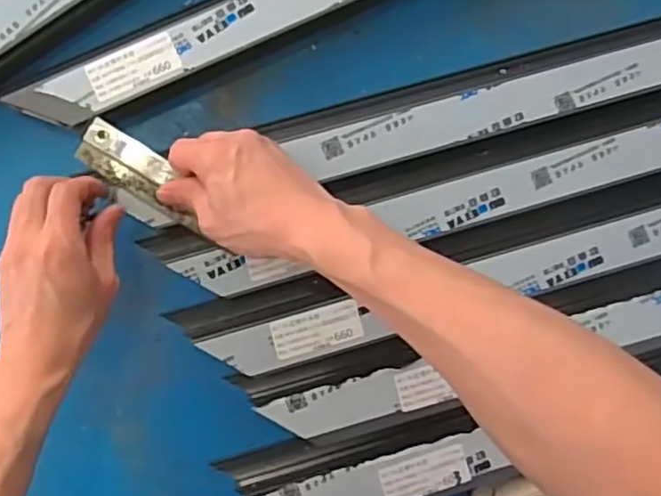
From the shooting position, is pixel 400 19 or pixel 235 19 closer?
pixel 235 19

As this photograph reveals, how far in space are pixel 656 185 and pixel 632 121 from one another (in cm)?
5.8

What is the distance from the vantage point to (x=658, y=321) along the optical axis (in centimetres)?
56.3

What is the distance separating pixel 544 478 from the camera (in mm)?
344

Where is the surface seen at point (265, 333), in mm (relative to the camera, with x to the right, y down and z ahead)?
(-51, 66, 526)

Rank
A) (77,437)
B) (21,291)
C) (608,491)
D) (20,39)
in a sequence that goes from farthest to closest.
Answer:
(77,437) → (20,39) → (21,291) → (608,491)

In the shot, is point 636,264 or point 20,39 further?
point 636,264

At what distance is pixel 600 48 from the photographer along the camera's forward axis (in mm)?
578

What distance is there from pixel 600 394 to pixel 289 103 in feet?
1.16

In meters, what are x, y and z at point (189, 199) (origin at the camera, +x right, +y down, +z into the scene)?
(-0.100, -0.034, 0.467)

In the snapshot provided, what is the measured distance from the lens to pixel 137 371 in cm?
55.9

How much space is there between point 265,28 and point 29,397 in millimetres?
317

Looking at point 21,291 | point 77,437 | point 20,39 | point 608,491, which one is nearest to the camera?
point 608,491

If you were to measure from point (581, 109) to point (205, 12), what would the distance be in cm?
31.2

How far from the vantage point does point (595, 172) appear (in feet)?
1.83

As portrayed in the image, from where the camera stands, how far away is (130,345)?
55.8 cm

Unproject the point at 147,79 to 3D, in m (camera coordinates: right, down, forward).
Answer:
(-0.143, -0.131, 0.511)

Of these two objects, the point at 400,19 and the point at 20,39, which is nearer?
the point at 20,39

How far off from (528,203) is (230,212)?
10.01 inches

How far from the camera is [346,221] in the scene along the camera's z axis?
0.41 metres

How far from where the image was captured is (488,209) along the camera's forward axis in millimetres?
548

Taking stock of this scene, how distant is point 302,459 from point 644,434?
31.6cm

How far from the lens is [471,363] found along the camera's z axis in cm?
35.8
